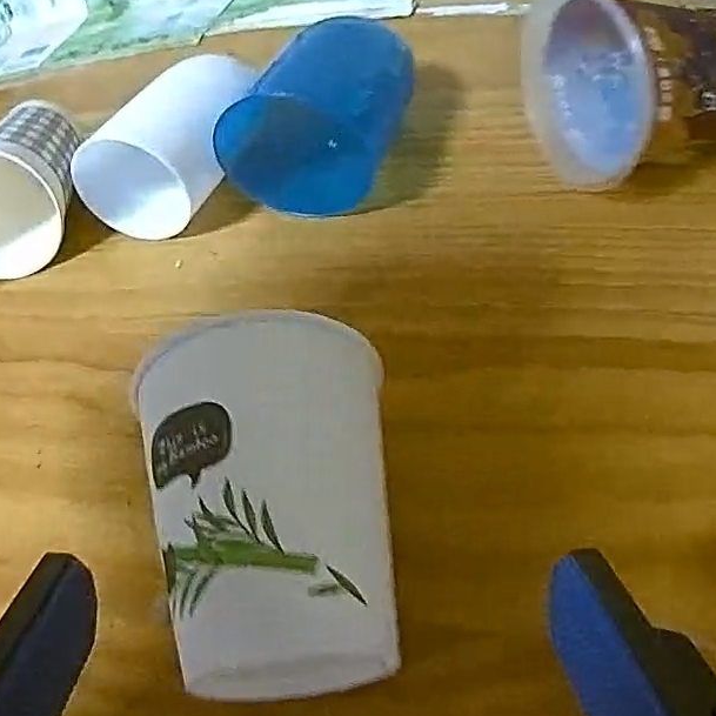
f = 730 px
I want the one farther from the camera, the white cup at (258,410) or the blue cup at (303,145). the blue cup
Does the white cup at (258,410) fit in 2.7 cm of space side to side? no
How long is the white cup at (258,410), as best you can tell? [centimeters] 8.8 cm
